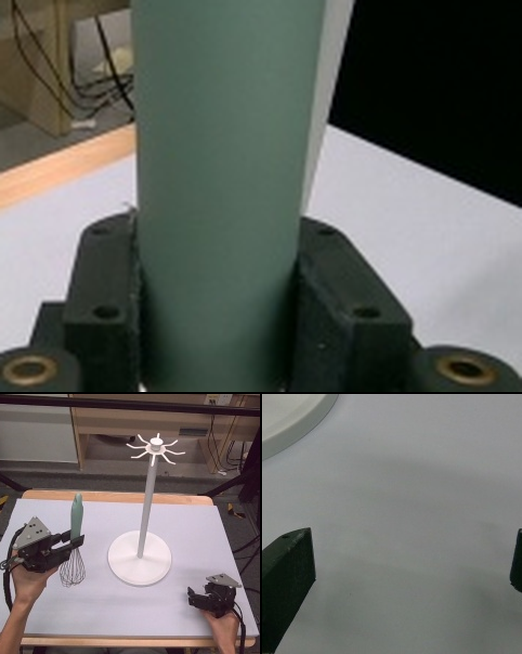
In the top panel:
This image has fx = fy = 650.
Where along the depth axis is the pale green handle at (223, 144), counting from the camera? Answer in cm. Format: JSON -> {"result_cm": 7.9}
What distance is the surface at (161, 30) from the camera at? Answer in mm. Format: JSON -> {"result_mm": 76}
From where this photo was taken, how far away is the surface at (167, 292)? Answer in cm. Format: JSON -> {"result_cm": 8.8}
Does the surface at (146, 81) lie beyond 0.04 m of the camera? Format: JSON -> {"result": true}
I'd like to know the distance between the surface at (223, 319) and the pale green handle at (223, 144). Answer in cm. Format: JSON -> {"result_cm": 2.5}
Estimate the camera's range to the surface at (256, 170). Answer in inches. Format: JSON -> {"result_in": 3.2}
